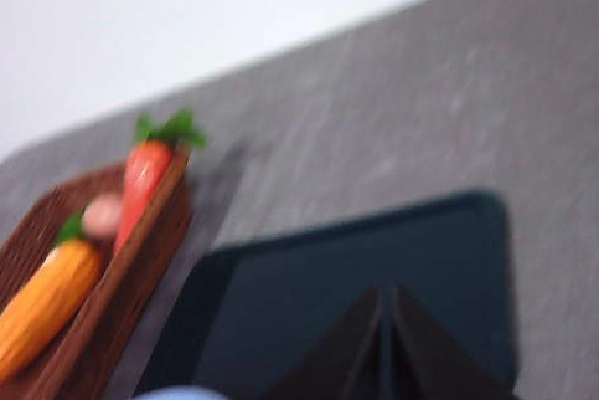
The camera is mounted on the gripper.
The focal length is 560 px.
> Where does the black tray at (x=256, y=304) lie vertically with respect to the gripper's line of approach, according to the wrist camera?
Down 0.172 meters
> In which lateral direction, left or right, does the black tray at (x=256, y=304) sit relative to the gripper?
Left
> Tell me the along-axis distance from the gripper's tips to the black tray at (x=256, y=304).
Approximately 0.244 meters
